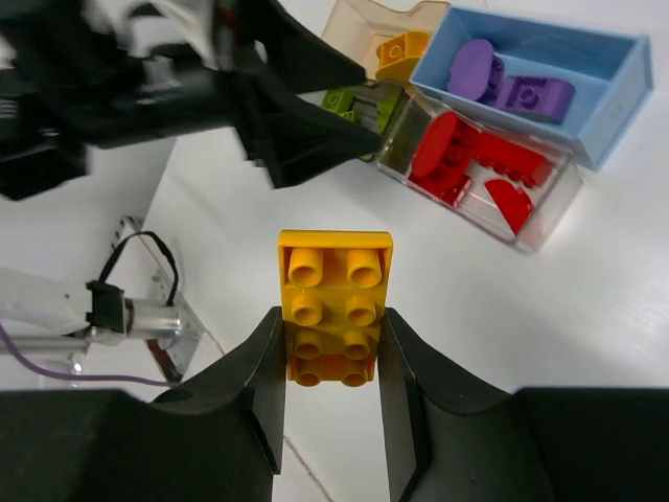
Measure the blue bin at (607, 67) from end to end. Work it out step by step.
True size ≈ 17.7 cm
Endpoints: (440, 27), (637, 109)
Apparent size = √((637 − 440)² + (109 − 27)²) = 213 px
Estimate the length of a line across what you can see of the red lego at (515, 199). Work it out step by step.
True size ≈ 2.3 cm
Endpoints: (500, 209), (525, 193)
Apparent size = √((525 − 500)² + (209 − 193)²) = 30 px
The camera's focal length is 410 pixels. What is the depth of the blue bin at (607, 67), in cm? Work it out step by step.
Depth = focal length × true size ÷ apparent size = 410 × 17.7 ÷ 213 = 34.1 cm
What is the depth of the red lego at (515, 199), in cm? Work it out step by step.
Depth = focal length × true size ÷ apparent size = 410 × 2.3 ÷ 30 = 31.4 cm
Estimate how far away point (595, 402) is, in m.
0.033
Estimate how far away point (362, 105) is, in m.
0.504
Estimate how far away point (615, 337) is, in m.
0.308
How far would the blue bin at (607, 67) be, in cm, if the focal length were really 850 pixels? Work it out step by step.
Depth = focal length × true size ÷ apparent size = 850 × 17.7 ÷ 213 = 70.6 cm
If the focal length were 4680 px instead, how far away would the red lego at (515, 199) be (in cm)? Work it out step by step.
Depth = focal length × true size ÷ apparent size = 4680 × 2.3 ÷ 30 = 358.8 cm
